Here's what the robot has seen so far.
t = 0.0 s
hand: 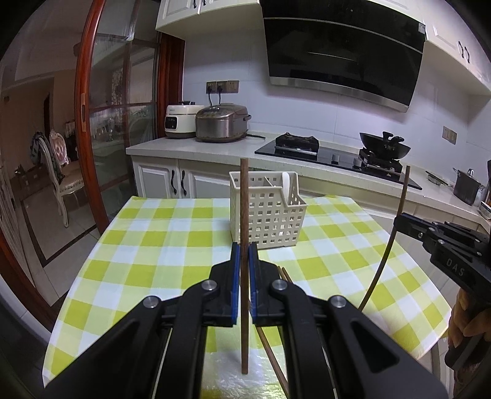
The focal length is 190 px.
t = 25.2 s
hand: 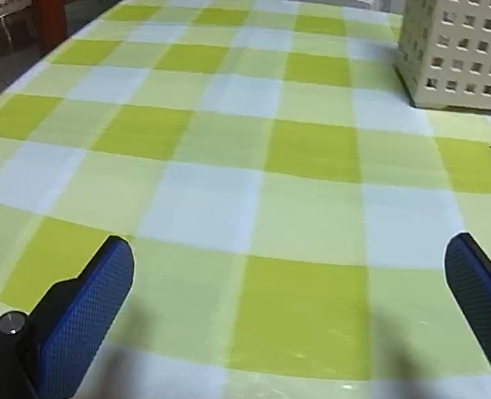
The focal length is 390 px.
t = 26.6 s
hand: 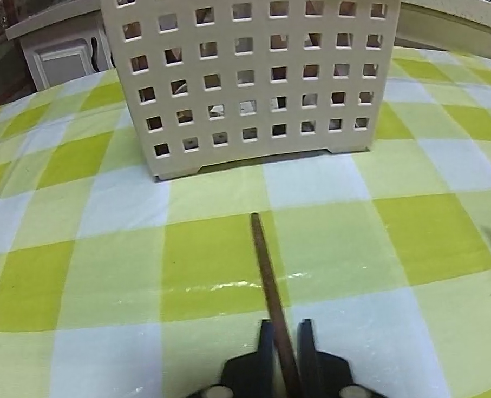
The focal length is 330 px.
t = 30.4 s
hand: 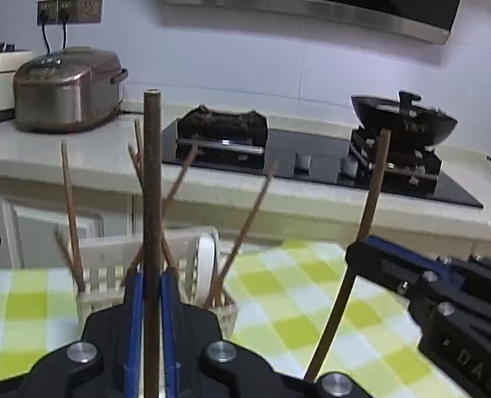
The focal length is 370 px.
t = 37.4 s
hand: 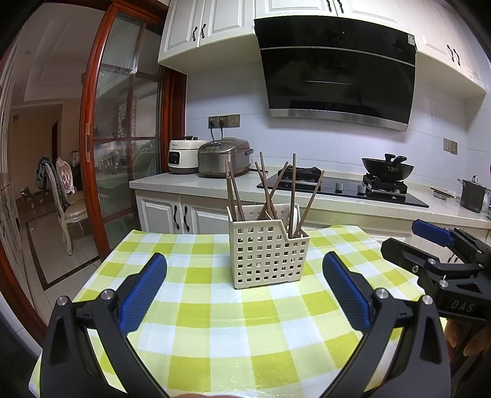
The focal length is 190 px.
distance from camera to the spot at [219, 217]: 84 cm.
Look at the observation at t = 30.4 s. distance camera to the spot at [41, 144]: 77 cm.
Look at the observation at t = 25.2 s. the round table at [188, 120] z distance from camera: 27 cm.
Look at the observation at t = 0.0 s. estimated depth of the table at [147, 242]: 39 cm.
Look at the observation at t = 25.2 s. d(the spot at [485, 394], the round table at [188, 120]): 24 cm.
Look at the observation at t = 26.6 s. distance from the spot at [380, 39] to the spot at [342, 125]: 6 cm.
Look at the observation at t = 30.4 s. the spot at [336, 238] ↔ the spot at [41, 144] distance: 68 cm.
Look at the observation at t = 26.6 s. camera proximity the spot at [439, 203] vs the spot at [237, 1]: The spot at [237, 1].
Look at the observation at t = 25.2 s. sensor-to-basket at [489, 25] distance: 22 cm.
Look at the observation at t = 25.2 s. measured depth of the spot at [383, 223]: 20 cm.
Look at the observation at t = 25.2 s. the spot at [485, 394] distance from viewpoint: 13 cm.
